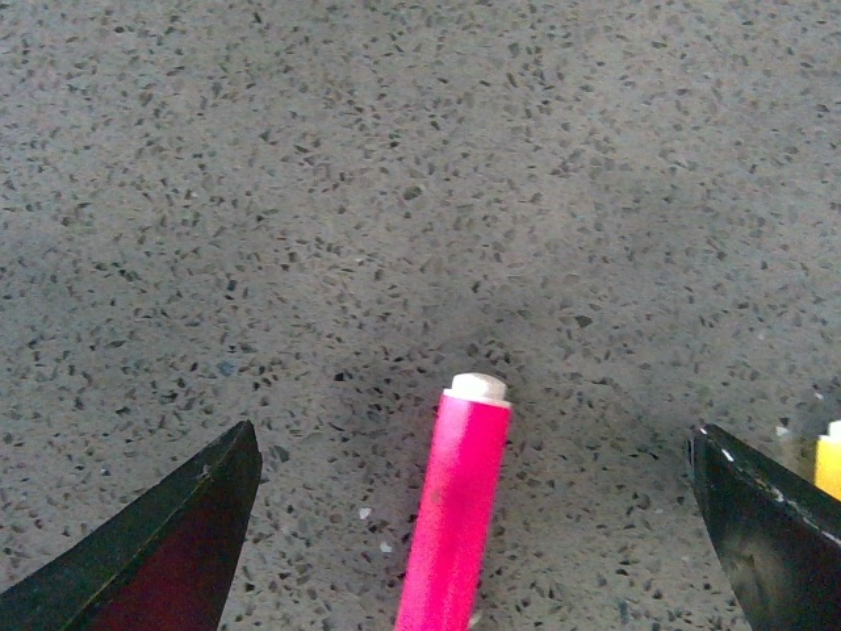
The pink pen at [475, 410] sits 1.2 cm from the gripper's fingertips.
